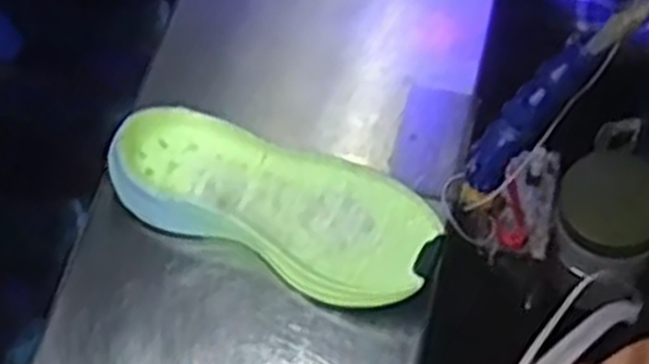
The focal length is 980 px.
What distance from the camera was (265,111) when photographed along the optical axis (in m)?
0.698

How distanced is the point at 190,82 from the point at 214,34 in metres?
0.047

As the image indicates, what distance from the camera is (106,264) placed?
0.648 m

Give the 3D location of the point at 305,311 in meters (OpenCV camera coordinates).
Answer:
(-0.012, 0.082, 0.622)

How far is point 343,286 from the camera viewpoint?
0.598m

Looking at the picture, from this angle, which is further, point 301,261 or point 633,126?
point 633,126

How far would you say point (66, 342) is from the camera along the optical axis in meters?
0.628

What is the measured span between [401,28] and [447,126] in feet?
0.319

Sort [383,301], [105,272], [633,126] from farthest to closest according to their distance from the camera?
[633,126] > [105,272] > [383,301]

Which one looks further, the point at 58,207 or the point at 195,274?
the point at 58,207

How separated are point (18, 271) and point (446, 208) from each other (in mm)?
331

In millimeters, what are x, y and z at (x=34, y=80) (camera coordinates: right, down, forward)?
(-235, -82, 796)

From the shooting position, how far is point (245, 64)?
71.0cm

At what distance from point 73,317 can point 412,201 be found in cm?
23.2

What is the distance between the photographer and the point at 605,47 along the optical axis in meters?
0.537

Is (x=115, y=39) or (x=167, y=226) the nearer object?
(x=167, y=226)

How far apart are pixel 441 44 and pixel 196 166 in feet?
0.676

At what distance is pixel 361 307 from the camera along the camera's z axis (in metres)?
0.597

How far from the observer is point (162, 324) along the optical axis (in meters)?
0.625

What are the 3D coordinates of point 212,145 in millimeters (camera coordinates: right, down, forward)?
(-75, -25, 660)

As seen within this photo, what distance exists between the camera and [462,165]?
659mm

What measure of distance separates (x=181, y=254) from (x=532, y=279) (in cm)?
26.6

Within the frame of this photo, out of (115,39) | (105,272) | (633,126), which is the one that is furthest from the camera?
(115,39)
